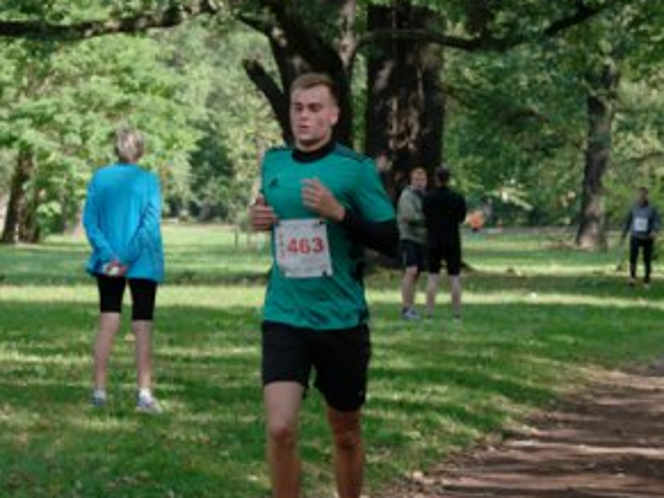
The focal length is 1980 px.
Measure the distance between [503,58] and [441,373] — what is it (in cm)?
2995

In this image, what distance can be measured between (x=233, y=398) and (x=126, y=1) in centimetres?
2290

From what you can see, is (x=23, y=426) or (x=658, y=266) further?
(x=658, y=266)

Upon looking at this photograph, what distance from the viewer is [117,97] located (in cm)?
6989

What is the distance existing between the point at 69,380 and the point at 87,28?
21.0 metres

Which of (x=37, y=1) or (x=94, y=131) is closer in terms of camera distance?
(x=37, y=1)

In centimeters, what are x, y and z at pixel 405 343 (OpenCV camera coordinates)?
(78, 101, 2107)

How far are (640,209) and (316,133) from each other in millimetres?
30312

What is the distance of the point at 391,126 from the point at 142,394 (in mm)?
24333

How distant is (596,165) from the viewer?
64.2 metres

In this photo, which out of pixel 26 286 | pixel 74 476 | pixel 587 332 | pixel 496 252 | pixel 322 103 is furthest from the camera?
pixel 496 252

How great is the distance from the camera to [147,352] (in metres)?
14.1

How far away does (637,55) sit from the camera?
3689 cm

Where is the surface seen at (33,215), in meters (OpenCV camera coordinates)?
(-11.25, -1.24, 75.08)

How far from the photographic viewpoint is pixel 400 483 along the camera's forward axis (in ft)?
40.1

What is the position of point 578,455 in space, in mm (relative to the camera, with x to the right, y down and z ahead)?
(1723, 1444, 13813)

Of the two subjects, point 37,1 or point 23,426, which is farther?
point 37,1

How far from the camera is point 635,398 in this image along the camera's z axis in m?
18.0

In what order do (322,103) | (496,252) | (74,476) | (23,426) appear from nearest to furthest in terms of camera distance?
(322,103) → (74,476) → (23,426) → (496,252)

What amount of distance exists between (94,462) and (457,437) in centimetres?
351

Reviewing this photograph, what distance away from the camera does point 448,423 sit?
14646mm

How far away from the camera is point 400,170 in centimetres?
3778

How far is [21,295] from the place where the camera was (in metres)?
31.5
